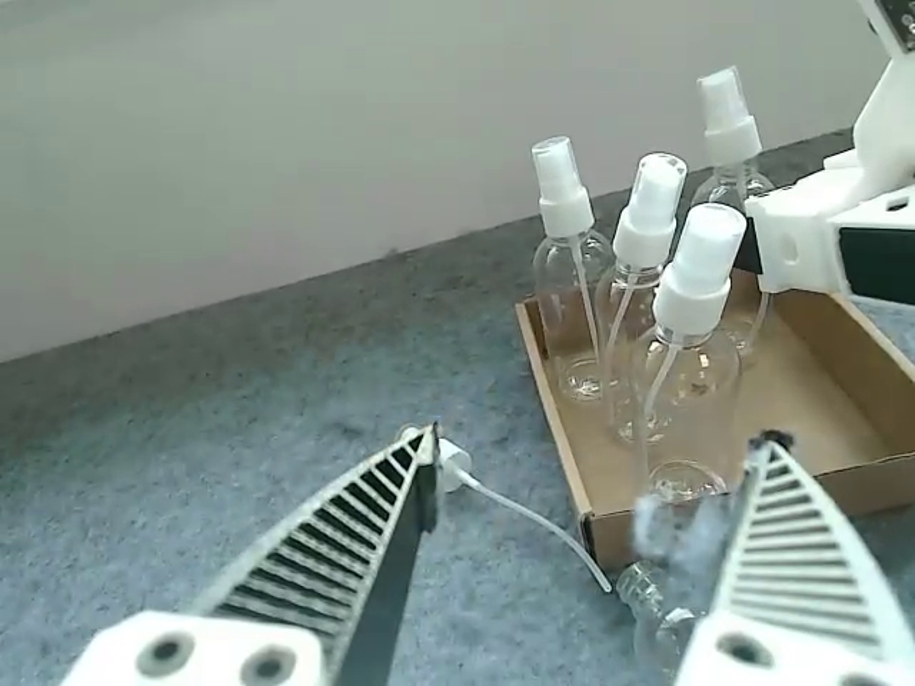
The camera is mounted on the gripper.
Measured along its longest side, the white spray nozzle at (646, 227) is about 43 mm.
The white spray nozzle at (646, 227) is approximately 18 mm in width.
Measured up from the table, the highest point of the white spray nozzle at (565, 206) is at 141 mm.
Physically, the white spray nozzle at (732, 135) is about 40 mm in length.
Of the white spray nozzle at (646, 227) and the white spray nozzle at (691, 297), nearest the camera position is the white spray nozzle at (691, 297).
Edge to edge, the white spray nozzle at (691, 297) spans 18 mm.
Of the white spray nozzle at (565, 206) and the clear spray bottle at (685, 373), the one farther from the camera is the white spray nozzle.
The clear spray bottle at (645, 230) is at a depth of 246 mm.
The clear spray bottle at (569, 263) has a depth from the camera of 298 mm.
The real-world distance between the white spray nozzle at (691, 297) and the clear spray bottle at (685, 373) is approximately 38 mm.
